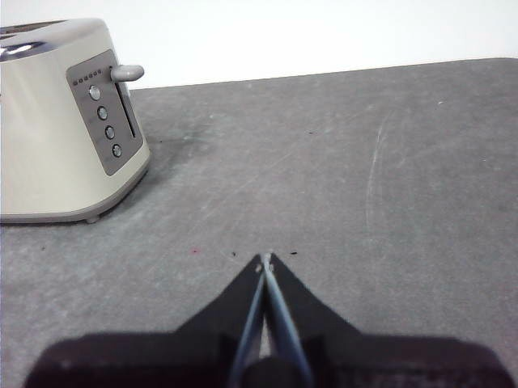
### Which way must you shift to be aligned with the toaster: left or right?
left

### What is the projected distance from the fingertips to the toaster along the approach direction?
roughly 22.9 centimetres

